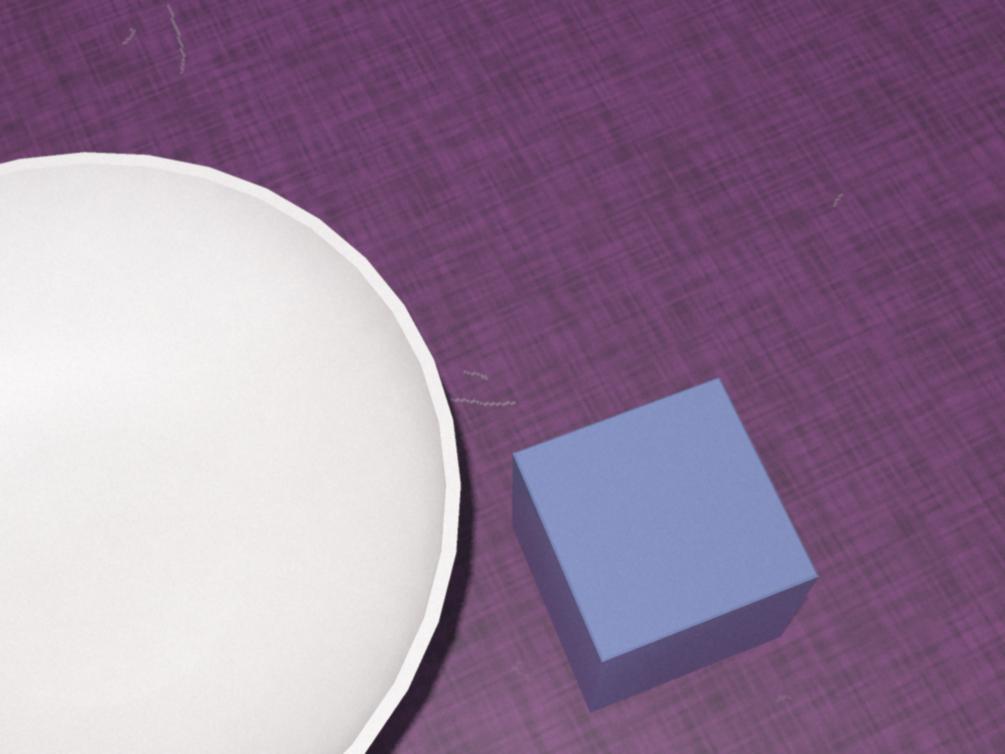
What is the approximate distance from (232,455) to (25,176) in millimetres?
83

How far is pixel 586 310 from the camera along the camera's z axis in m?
0.393

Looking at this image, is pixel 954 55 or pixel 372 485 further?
pixel 954 55

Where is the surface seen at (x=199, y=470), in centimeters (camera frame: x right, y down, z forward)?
(-7.5, 2.3, 37.0)

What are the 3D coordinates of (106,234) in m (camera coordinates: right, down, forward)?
(-0.098, -0.035, 0.371)

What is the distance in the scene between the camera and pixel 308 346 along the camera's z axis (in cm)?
36.7

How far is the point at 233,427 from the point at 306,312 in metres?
0.035

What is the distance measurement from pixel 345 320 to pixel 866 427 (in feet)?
0.438

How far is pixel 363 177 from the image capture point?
410 millimetres

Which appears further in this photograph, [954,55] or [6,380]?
[954,55]

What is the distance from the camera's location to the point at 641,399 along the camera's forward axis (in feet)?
1.254

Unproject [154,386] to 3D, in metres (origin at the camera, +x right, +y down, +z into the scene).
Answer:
(-0.088, 0.002, 0.379)

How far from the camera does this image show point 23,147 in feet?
1.360

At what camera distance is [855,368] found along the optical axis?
38.6 centimetres

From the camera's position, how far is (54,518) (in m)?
0.365

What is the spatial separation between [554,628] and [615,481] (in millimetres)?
53

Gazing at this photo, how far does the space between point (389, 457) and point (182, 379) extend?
6.3 cm

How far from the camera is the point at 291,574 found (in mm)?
358

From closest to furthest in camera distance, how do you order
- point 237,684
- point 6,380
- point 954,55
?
point 237,684, point 6,380, point 954,55

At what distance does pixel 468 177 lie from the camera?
0.410m

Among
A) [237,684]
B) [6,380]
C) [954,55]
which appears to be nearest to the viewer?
[237,684]

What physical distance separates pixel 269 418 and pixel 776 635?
13.4cm
